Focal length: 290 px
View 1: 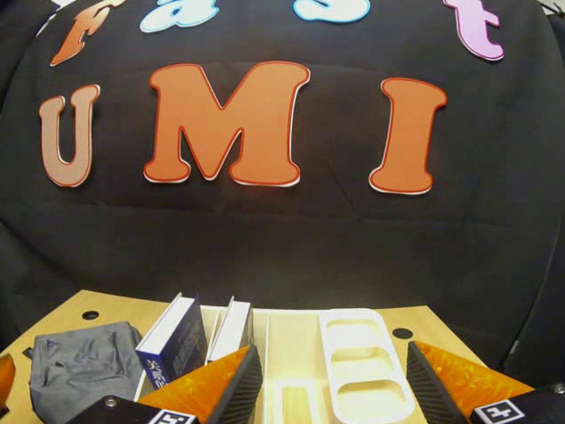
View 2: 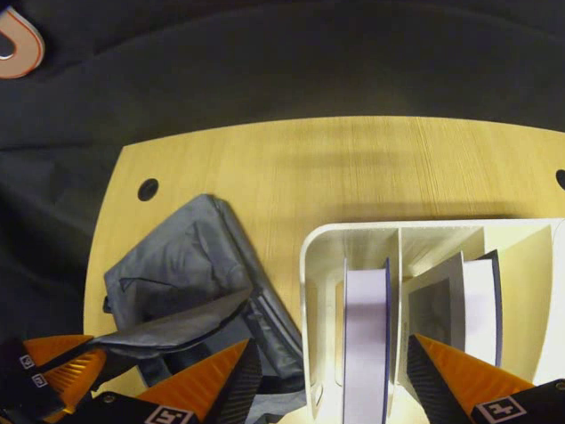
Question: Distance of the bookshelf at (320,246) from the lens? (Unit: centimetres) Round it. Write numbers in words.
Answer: twenty-eight centimetres

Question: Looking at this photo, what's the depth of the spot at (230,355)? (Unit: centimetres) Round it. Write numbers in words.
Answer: thirteen centimetres

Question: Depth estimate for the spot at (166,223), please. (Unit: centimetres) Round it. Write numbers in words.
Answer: forty-seven centimetres

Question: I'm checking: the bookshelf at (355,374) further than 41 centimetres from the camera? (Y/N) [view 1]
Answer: N

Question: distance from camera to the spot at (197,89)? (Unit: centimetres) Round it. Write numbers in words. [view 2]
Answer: forty-one centimetres

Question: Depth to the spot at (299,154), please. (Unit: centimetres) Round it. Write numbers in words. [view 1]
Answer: fifty-nine centimetres

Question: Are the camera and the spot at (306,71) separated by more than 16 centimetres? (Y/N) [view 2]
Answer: Y

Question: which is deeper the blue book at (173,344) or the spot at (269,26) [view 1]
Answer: the spot at (269,26)

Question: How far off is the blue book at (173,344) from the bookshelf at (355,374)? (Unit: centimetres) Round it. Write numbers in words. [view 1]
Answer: twenty-four centimetres

